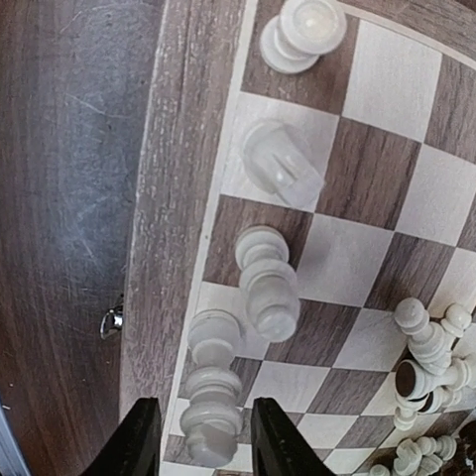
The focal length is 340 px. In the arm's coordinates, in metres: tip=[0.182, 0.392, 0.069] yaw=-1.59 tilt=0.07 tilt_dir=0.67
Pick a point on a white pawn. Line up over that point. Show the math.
White pawn: pixel (308, 29)
Going straight down, the gripper lands at: (210, 313)
Error right in the image ~ 0.022 m
Error up in the image ~ 0.100 m
Image right, in the arm's axes = (cos(yaw), sin(yaw)) = (cos(-1.59), sin(-1.59)) = (-0.019, -1.000)
Image up, in the arm's axes = (-sin(yaw), cos(yaw)) = (1.000, -0.019)
Move = error right * image right + error up * image up = 0.022 * (-0.019, -1.000) + 0.100 * (1.000, -0.019) = (0.100, -0.024) m
New position = tip + move = (0.182, 0.392) + (0.100, -0.024) = (0.282, 0.368) m
Distance to move = sqrt(0.100**2 + (-0.024)**2) = 0.103 m
Lined up before moving (within 0.02 m)? 0.103 >= 0.02, so no
